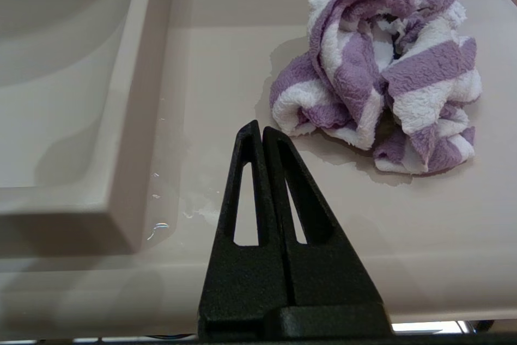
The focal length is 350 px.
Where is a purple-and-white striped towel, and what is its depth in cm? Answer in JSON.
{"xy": [418, 81], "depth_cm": 21.7}
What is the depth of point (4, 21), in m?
0.406
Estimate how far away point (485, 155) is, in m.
0.251
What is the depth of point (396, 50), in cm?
26.4
